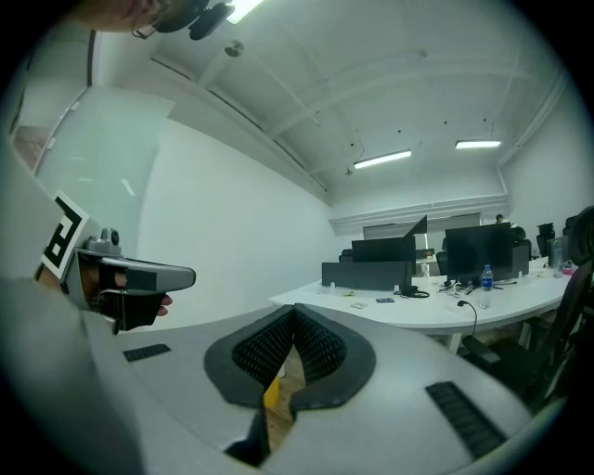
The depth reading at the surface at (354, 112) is 197 centimeters.
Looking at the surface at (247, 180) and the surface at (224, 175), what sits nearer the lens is the surface at (224, 175).
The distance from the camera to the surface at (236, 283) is 151 centimeters.
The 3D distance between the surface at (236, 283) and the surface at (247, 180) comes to 137 centimeters.
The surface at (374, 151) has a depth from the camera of 283 centimeters.
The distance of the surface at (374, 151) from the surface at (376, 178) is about 94 centimeters.
